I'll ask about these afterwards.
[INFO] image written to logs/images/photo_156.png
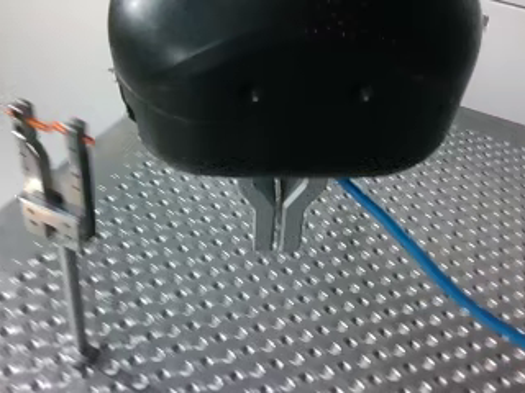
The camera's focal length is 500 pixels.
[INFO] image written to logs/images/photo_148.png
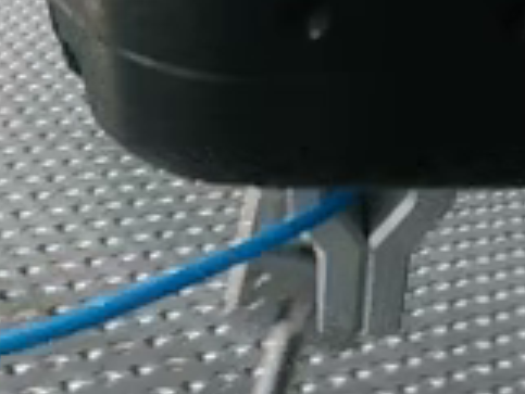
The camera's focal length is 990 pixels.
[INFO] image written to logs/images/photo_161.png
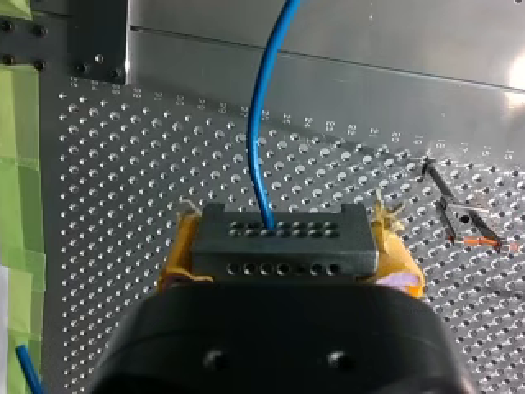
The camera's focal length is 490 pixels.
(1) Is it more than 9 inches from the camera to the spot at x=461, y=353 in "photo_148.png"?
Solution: Yes
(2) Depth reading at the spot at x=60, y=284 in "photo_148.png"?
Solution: Approximately 15.9 inches
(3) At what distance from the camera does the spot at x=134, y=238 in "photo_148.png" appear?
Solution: Approximately 17.8 inches
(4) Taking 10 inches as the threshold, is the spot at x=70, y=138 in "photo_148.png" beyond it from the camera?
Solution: Yes
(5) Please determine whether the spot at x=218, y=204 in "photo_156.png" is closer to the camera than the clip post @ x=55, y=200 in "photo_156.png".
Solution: No
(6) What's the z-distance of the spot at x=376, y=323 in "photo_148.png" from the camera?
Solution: Approximately 6.5 inches
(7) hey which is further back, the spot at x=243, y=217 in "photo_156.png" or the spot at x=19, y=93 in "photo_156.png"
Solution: The spot at x=19, y=93 in "photo_156.png"
